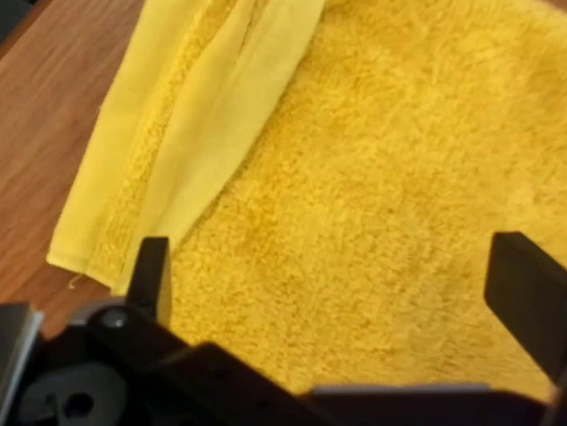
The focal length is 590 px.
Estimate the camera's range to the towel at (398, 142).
20.6 centimetres.
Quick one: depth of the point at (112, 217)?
20.5 centimetres.
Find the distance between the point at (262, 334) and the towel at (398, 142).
8.5 centimetres.
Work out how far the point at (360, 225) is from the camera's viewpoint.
21.3 centimetres.
